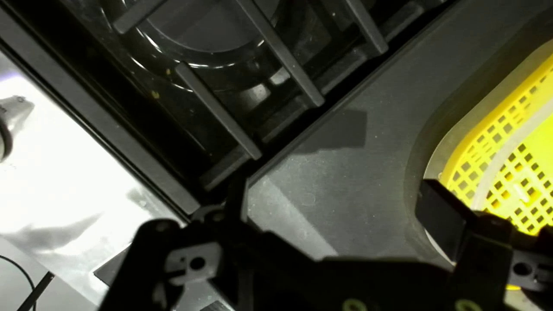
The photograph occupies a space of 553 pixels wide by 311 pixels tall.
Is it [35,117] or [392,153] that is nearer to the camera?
[35,117]

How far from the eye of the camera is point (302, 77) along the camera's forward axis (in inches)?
8.22

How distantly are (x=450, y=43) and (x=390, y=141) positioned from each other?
87 millimetres

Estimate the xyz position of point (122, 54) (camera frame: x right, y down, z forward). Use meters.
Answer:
(-0.121, -0.079, 0.248)

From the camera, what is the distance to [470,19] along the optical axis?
0.244 meters

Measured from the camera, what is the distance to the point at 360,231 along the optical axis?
0.901 ft

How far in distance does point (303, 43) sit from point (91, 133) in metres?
0.171

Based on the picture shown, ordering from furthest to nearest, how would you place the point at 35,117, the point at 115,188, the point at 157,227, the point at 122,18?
the point at 115,188 > the point at 35,117 > the point at 122,18 > the point at 157,227

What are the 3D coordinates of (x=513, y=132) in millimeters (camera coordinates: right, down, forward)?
(162, -16, 218)

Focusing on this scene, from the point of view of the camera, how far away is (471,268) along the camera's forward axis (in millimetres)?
84

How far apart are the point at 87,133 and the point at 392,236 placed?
256mm

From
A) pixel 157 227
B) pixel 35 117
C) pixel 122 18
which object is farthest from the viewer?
pixel 35 117

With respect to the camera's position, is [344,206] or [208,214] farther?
[344,206]

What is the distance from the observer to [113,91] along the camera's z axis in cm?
24.3

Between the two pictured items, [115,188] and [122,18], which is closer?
[122,18]

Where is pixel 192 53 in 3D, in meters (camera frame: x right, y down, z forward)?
(-0.062, -0.075, 0.232)

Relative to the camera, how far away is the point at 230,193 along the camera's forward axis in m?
0.134

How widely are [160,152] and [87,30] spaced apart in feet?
0.348

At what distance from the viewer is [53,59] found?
0.201 metres

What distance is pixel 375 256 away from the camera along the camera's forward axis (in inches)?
11.19

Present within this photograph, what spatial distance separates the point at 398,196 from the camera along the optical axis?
10.68 inches

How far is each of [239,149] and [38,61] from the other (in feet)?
0.460

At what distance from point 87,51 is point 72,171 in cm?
9.1
